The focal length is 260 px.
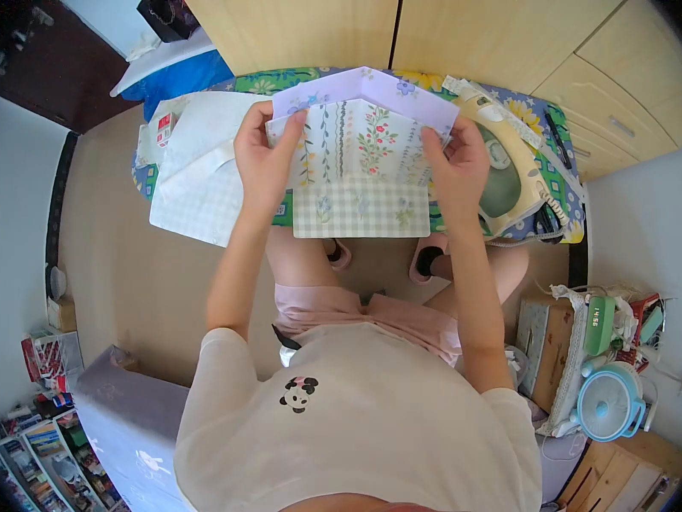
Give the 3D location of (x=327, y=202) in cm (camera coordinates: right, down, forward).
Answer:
(-2.0, -7.9, 38.3)

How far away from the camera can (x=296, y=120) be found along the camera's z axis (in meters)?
0.225

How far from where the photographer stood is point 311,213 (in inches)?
15.07

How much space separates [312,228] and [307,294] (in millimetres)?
155

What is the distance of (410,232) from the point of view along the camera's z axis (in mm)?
381

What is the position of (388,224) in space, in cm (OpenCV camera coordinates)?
(7.0, -4.6, 38.2)

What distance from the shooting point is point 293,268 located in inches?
18.86

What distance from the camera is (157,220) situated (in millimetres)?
378

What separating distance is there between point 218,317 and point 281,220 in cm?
16.8

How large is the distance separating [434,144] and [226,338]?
336 millimetres

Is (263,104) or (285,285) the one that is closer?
(263,104)

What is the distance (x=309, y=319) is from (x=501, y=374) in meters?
0.362

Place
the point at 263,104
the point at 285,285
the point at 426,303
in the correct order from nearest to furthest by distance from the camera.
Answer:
the point at 263,104 → the point at 285,285 → the point at 426,303

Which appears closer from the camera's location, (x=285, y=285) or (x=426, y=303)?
(x=285, y=285)

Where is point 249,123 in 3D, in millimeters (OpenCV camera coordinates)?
(-86, -124, 214)

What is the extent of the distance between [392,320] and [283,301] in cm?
22.2

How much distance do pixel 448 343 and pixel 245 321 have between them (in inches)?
15.47

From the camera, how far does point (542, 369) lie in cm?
60.4

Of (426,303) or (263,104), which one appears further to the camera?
(426,303)

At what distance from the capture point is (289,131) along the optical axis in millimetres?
225

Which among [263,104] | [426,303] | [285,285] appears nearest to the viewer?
[263,104]

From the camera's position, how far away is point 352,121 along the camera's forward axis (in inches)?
10.57

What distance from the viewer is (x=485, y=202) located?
1.120 feet
